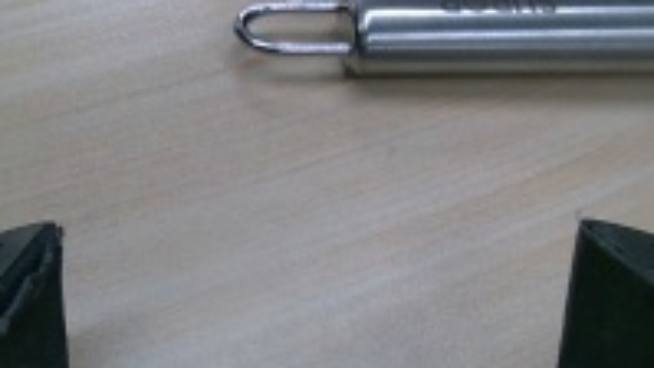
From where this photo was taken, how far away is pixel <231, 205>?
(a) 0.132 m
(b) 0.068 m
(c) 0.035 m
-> a
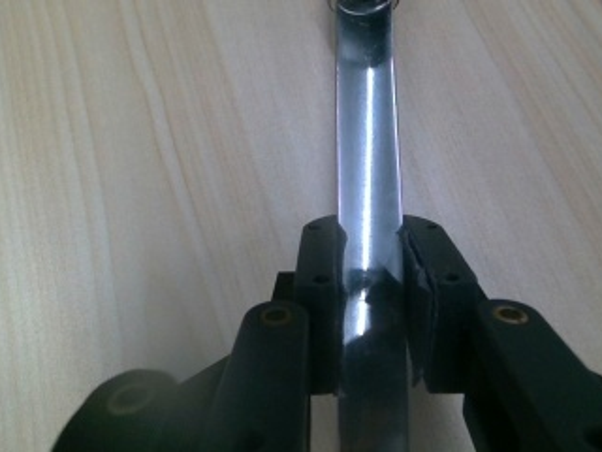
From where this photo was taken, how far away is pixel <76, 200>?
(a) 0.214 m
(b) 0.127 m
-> b
